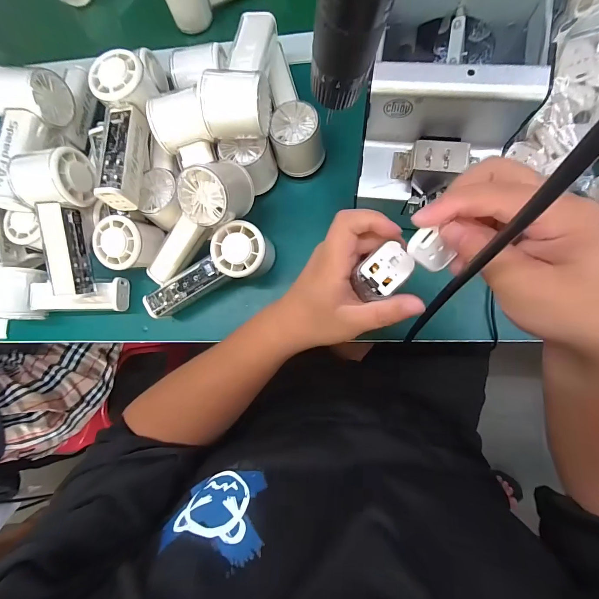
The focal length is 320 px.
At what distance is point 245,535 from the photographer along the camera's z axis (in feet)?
0.636

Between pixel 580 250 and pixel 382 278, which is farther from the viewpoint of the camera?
pixel 382 278

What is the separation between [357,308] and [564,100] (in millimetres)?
321

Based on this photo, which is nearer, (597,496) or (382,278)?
(382,278)

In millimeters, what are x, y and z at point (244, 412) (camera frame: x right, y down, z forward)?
(-55, 111, 318)

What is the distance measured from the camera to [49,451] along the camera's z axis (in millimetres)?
582

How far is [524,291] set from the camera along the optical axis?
6.78 inches

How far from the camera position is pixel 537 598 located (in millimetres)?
184

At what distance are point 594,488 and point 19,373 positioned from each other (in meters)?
0.751

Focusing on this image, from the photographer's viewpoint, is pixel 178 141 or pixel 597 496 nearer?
pixel 597 496

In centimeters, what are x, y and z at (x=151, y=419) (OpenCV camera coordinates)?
(-13.8, 11.3, 30.2)

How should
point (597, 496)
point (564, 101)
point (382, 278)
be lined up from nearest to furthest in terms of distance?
point (382, 278) < point (597, 496) < point (564, 101)

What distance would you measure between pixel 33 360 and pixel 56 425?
12.2 cm

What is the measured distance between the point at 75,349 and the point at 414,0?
0.692 m

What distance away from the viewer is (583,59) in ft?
1.159

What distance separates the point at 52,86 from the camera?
361 millimetres

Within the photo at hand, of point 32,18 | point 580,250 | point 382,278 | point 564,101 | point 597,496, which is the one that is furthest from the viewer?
point 32,18

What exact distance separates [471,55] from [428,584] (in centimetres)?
41.5

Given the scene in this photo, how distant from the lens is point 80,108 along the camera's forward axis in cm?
39.7

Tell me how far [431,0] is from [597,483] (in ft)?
1.296

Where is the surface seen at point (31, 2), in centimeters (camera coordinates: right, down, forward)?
(-43.3, -47.8, 52.0)

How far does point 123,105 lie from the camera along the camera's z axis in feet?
1.072

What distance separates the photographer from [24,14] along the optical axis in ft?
1.672
